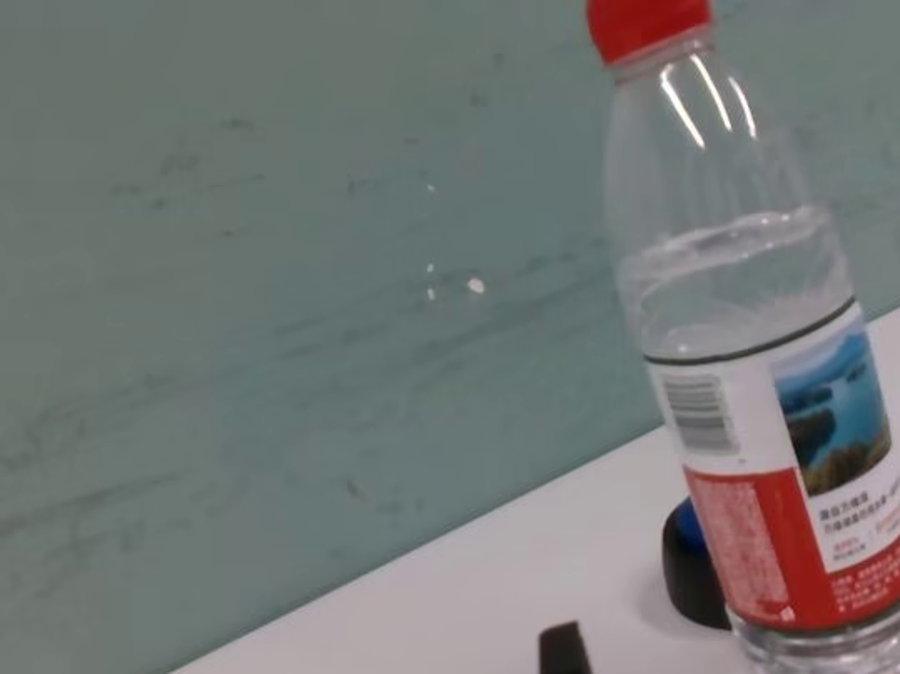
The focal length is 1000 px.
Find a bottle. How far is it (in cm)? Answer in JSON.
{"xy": [732, 276], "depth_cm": 27.0}
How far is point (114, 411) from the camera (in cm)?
49.2
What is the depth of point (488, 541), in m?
0.543
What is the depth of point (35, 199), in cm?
46.3
